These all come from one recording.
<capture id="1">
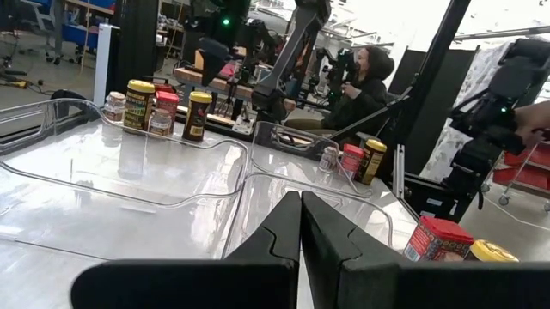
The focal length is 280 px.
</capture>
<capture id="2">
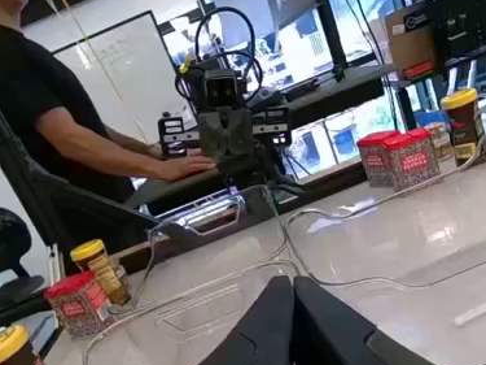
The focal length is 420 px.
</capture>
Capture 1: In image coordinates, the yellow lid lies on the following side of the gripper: right.
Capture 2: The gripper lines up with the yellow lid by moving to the left.
